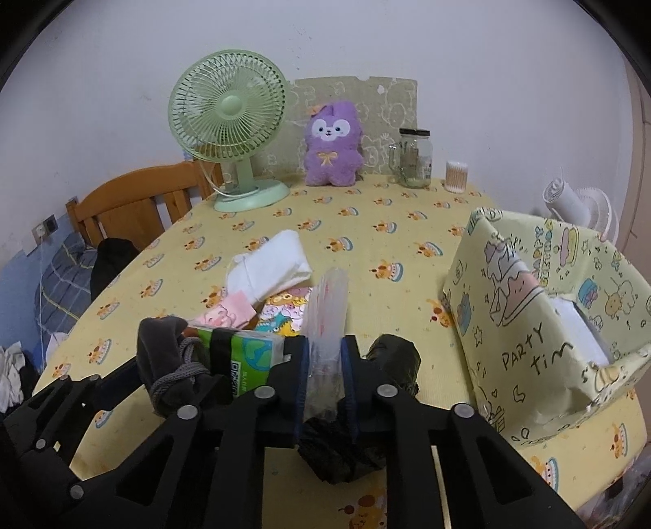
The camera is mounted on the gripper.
**Question:** ok so point (404, 186) and point (467, 217), which one is further away from the camera in this shot
Format: JSON
**Answer:** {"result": "point (404, 186)"}

**Question:** ok so point (435, 283) and point (237, 171), which one is further away from the camera in this shot
Format: JSON
**Answer:** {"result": "point (237, 171)"}

**Question:** ok so point (231, 229) and point (260, 204), which one is further away from the camera in this shot
Format: JSON
**Answer:** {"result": "point (260, 204)"}

**Question:** Tell me the distance from the camera to point (242, 115). In cm, please. Round it. Format: JSON
**Answer:** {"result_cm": 33}

